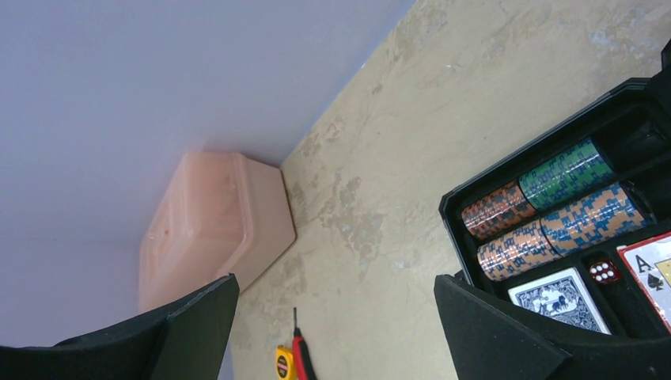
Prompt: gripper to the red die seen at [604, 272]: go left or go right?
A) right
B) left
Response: A

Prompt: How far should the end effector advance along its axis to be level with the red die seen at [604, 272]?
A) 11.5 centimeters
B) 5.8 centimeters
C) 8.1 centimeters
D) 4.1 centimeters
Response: C

